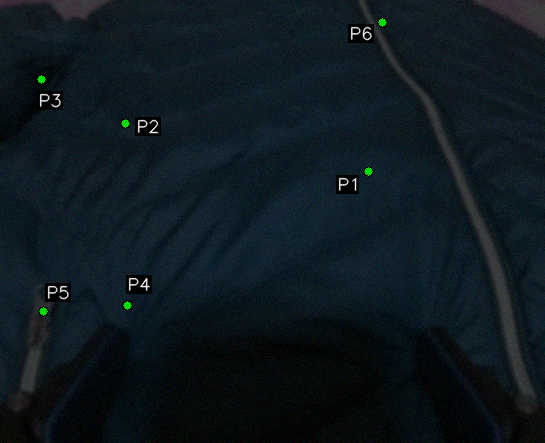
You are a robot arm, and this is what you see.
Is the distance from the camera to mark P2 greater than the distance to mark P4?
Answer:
yes
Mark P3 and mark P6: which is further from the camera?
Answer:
mark P6
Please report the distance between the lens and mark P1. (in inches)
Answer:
about 5.7 inches
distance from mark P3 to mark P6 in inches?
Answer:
about 10.8 inches
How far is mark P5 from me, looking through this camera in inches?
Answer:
about 4.2 inches
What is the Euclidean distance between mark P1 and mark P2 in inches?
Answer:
about 4.8 inches
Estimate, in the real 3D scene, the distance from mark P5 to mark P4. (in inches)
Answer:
about 1.4 inches
